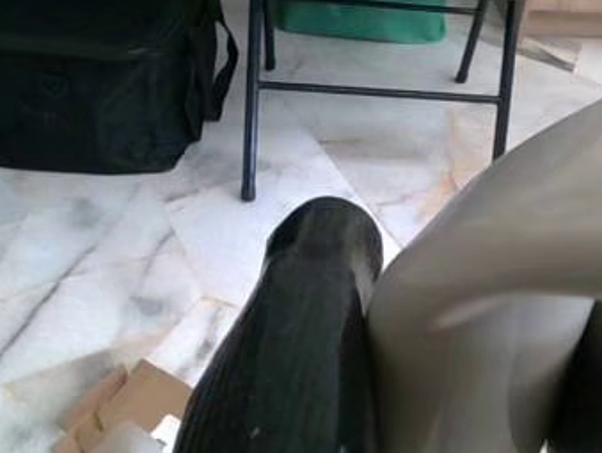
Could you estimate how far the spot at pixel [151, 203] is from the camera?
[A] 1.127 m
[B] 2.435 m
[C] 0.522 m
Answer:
A
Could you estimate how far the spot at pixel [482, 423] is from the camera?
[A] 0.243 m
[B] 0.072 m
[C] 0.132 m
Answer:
B
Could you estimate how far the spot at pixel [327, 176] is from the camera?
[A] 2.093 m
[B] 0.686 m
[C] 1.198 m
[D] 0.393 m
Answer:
C
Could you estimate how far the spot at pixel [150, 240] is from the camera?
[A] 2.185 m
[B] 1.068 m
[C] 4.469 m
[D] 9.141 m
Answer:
B
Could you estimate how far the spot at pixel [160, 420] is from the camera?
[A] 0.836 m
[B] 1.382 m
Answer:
A
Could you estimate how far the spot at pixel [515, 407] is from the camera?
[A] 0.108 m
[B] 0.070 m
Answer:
B
